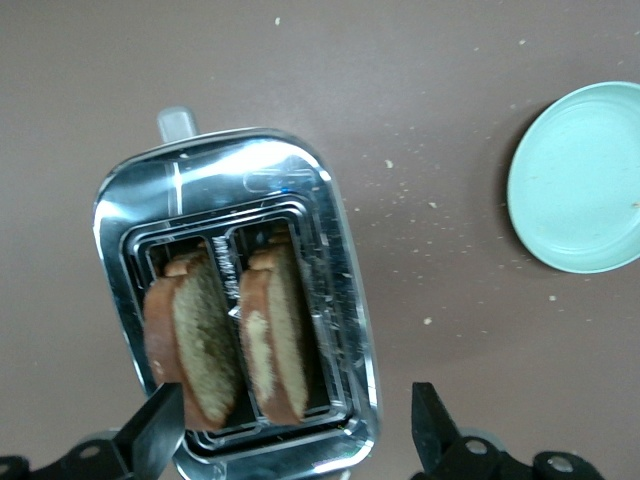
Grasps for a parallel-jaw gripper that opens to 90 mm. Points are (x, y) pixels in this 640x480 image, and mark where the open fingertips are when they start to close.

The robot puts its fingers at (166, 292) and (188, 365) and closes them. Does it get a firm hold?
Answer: No

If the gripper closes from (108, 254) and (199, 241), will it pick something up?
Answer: No

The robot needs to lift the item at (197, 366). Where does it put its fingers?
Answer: [[132, 355], [239, 355]]

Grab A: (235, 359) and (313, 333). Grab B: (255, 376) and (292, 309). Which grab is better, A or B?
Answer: A

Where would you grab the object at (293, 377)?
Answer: [[233, 352], [313, 335]]

